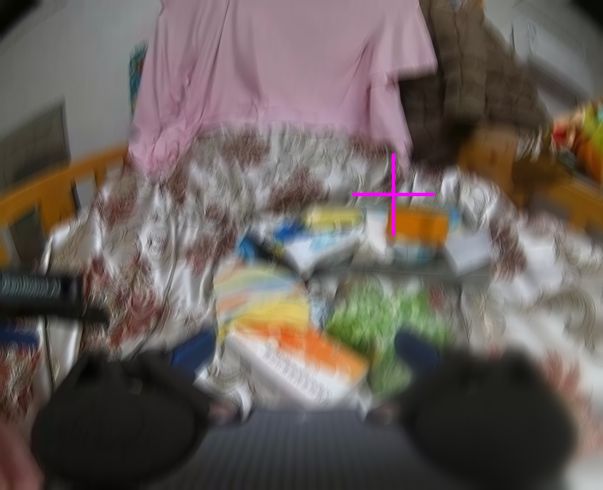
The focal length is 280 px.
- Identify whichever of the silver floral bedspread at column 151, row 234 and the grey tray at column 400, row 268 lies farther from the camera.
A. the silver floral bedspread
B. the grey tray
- A
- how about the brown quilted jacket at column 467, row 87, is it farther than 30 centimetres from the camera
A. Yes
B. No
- A
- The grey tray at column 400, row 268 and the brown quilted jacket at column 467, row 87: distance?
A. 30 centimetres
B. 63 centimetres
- B
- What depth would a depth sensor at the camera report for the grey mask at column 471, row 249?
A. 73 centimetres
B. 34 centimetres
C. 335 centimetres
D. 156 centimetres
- B
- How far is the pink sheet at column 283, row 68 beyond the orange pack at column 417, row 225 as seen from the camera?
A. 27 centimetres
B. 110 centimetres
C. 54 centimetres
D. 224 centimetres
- C
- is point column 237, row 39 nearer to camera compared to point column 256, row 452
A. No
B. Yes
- A
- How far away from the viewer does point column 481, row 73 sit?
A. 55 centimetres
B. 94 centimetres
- A
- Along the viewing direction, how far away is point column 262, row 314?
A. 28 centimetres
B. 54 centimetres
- A
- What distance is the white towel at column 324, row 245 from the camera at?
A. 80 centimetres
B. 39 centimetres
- B
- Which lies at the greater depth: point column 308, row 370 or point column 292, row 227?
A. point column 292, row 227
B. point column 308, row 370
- A
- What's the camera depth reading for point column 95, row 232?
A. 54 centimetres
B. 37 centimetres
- B
